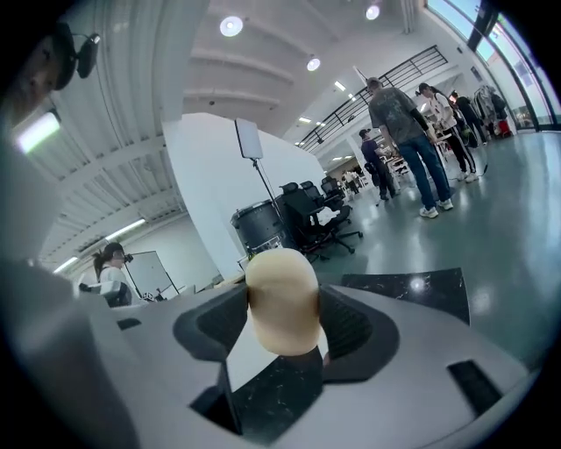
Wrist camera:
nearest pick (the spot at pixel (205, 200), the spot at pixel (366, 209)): The spot at pixel (205, 200).
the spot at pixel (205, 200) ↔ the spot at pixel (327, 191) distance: 3.54 m.
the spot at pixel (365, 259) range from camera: 1.21 m.
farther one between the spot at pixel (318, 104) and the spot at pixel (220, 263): The spot at pixel (318, 104).
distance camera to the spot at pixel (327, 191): 3.94 m.
